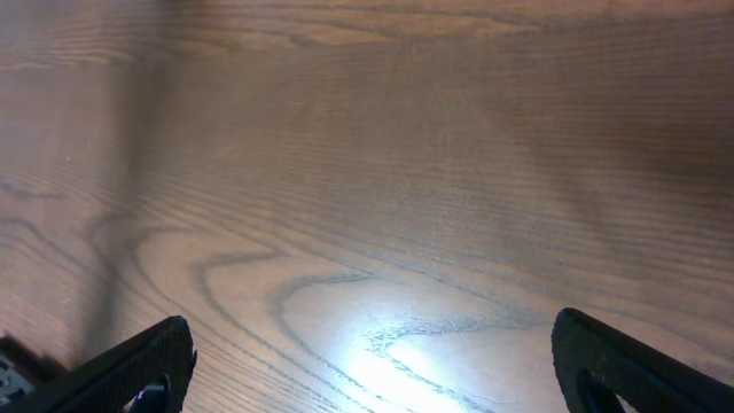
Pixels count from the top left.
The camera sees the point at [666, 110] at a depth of 7.9 inches.
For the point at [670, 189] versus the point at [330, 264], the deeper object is the point at [330, 264].
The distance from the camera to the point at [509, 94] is 9.5 inches.
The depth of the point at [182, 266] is 14.2 inches.
